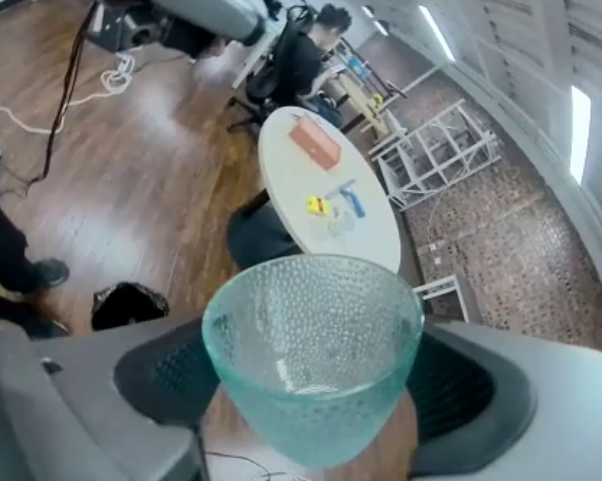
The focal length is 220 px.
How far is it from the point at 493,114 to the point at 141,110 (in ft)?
15.50

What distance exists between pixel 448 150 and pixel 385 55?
3803 mm

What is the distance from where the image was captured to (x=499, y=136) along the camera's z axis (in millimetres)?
2413

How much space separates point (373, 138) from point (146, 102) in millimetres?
4428

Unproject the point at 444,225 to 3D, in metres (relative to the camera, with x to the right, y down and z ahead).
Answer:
(2.270, -0.183, 3.037)

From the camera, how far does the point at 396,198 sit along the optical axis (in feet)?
11.35

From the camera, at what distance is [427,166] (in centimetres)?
343.9

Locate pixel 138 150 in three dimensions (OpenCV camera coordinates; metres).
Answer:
(-1.019, -0.520, 1.104)

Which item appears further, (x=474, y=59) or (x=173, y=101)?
(x=474, y=59)

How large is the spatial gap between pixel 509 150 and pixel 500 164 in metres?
0.29

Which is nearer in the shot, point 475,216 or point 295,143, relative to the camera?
point 295,143

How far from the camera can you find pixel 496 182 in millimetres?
2449

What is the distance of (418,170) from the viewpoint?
355.8 centimetres

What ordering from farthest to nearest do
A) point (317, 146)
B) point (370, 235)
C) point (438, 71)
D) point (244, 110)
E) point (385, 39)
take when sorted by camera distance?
point (385, 39) → point (438, 71) → point (244, 110) → point (370, 235) → point (317, 146)

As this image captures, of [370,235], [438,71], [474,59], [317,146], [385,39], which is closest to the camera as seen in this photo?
[317,146]

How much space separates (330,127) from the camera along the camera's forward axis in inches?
43.77

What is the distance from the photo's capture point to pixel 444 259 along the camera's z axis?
2.97 meters

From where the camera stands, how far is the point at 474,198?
269.7 centimetres

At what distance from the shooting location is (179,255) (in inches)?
43.35

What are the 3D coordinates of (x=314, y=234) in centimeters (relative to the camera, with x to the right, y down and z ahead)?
(4.5, -2.1, 71.2)

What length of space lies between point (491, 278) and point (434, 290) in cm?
86.3

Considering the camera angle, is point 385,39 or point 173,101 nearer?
point 173,101

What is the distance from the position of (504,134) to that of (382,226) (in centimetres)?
344.3
